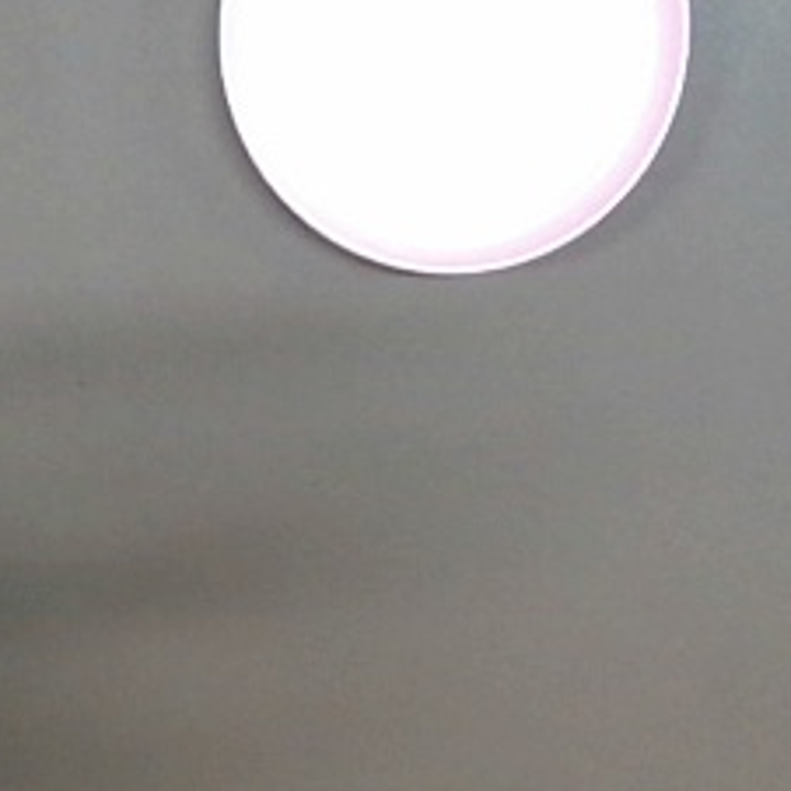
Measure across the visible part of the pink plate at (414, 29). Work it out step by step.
Actual size ≈ 19.5 cm
Endpoints: (222, 29), (687, 29)
Size in the image = 687 - 222 = 465 px
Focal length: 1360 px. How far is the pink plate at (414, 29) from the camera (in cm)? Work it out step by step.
Depth = focal length * actual size / size in the image = 1360 * 19.5 / 465 = 57.0 cm
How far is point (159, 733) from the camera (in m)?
0.67
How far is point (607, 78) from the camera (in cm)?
57.9
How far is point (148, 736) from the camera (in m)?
0.67
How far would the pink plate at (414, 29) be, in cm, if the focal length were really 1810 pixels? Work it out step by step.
Depth = focal length * actual size / size in the image = 1810 * 19.5 / 465 = 75.9 cm
